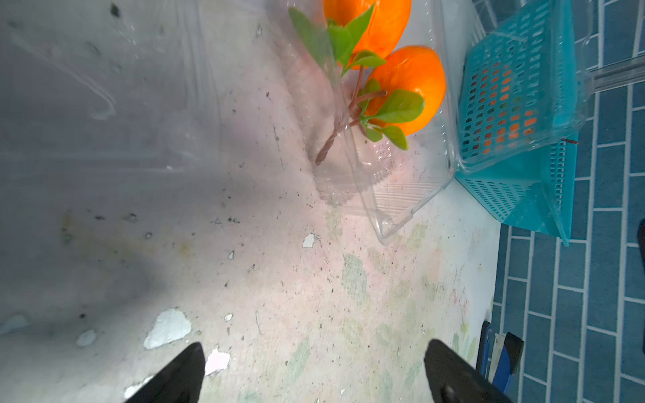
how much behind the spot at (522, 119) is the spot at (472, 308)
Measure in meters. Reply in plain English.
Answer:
Around 0.169 m deeper.
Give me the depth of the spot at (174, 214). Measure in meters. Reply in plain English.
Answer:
About 0.117 m from the camera.
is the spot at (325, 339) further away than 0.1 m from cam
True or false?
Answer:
True
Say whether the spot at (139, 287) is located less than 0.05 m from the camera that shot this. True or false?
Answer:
False
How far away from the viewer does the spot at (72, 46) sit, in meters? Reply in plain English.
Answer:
Looks like 0.093 m.
